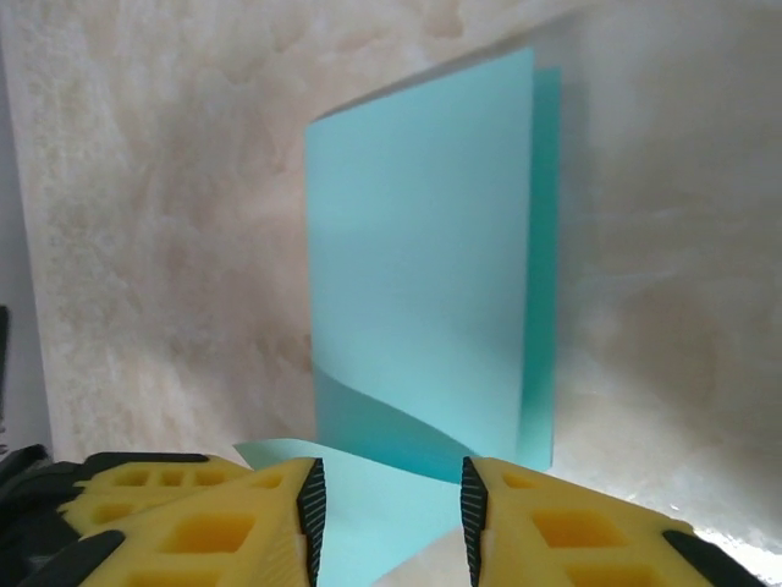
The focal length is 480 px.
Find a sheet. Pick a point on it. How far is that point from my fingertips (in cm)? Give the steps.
Where the fingertips would meet: pixel (394, 480), depth ≈ 9.3 cm
Sheet: pixel (422, 269), depth ≈ 14.5 cm
Ahead = object depth - fingertip depth = 14.5 - 9.3 = 5.2 cm
Right of the fingertips ≈ 0.9 cm
Down from the fingertips ≈ -4.4 cm
Distance = sqrt(ahead^2 + right^2 + down^2) = sqrt(5.2^2 + 0.9^2 + (-4.4)^2) = 6.9 cm
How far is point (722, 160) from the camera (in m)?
0.091
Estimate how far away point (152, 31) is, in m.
0.252
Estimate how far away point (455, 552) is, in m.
0.148
